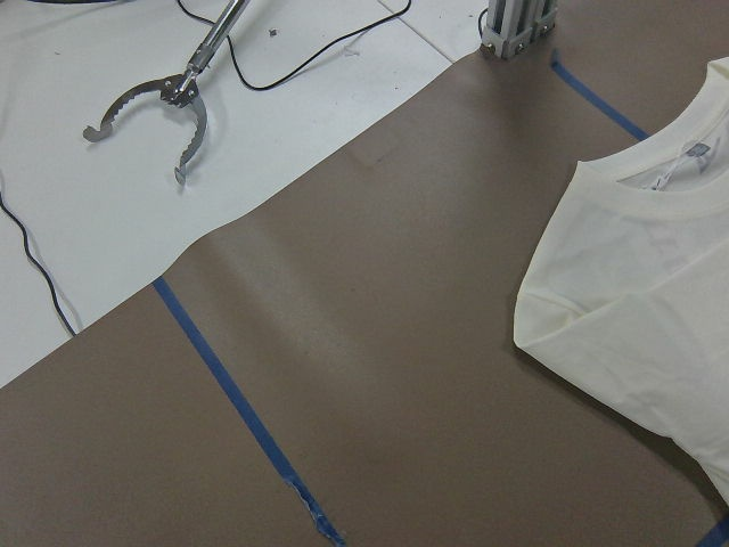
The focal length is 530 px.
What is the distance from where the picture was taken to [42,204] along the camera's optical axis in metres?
0.61

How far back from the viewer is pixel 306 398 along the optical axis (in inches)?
15.57

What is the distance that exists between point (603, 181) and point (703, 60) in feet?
0.55

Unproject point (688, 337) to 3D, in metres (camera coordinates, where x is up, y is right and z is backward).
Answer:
(-0.044, 0.234, -0.383)

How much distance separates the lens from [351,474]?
1.221 ft

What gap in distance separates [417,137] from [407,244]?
0.11 meters

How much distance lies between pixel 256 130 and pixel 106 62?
0.25 meters

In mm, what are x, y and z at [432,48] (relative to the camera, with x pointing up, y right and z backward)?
(280, 82, -650)

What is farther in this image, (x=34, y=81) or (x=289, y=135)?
(x=34, y=81)

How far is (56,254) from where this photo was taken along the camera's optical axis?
1.926ft

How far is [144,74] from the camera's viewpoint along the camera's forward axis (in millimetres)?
677

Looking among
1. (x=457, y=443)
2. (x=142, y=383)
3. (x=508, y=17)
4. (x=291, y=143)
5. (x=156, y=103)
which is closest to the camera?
(x=457, y=443)

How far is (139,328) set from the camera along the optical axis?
16.89 inches

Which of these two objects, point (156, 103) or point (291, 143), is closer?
point (291, 143)

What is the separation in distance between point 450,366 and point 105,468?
266 mm

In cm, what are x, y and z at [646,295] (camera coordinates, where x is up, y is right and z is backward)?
(-1.4, 21.1, -39.8)

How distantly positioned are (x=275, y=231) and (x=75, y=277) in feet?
0.88

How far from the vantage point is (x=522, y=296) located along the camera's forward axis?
1.326 feet

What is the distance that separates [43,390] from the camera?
1.367 feet

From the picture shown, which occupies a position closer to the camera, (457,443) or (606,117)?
(457,443)

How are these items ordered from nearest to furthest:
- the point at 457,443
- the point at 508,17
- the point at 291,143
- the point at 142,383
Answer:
the point at 457,443, the point at 142,383, the point at 508,17, the point at 291,143

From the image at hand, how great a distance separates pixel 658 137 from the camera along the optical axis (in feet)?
1.48

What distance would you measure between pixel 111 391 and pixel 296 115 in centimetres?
37.4
